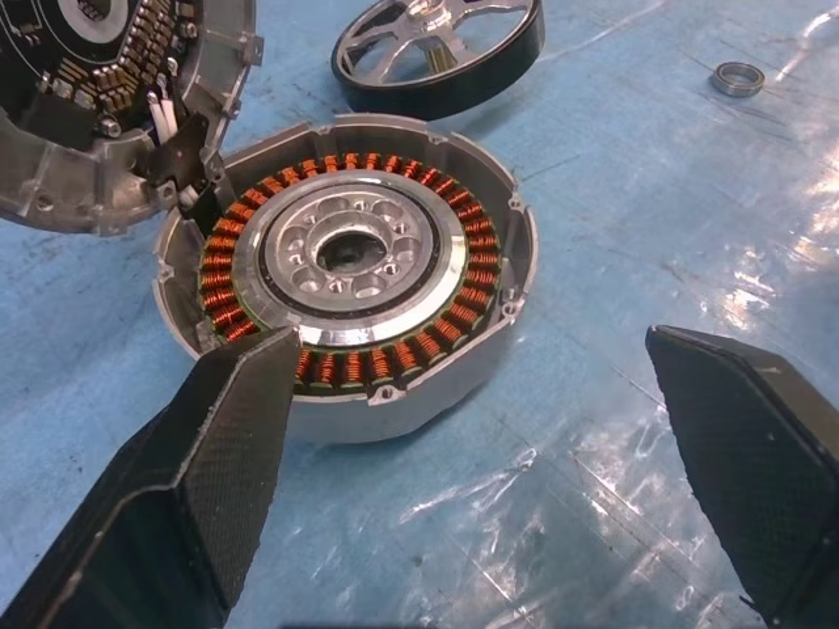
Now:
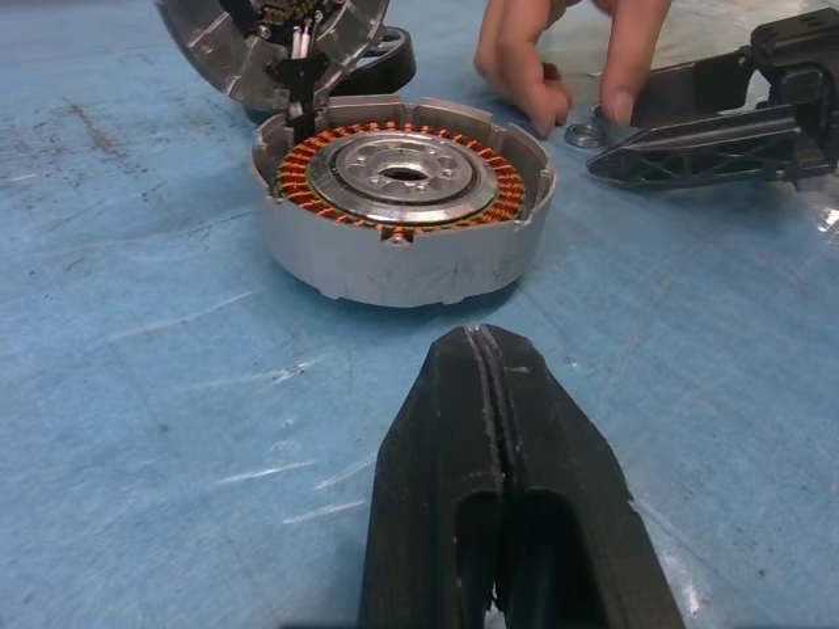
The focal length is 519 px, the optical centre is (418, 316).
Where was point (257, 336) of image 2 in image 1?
[464, 427]
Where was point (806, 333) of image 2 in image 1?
out of view
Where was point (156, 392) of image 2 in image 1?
[388, 513]
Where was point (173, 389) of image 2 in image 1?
[404, 508]
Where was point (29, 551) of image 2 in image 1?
out of view
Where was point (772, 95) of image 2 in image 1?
out of view
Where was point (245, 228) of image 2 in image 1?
hidden
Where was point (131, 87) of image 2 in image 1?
hidden
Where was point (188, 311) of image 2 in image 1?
hidden
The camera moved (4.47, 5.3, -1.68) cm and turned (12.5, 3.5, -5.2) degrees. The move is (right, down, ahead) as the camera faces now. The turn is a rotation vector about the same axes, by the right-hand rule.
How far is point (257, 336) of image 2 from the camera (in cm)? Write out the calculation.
In image 1: (464, 427)
Lens distortion: small
Without the rotation = (464, 427) rotated by (-12.5, -3.5, 5.2) degrees = (418, 555)
Disparity in y = 555 - 336 = 219 px
Pixels from centre = 555 - 316 = 239 px
Depth = (focal length * move down - pixels from centre * move ahead) / disparity = (519 * 5.3 - 239 * (-1.68)) / 219 = (2750.7 - (-401.52)) / 219 = 3152.22 / 219 = 14.4 cm
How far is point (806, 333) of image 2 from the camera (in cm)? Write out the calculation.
In image 1: out of view, so can't triangulate
Depth ~ 17.1 cm
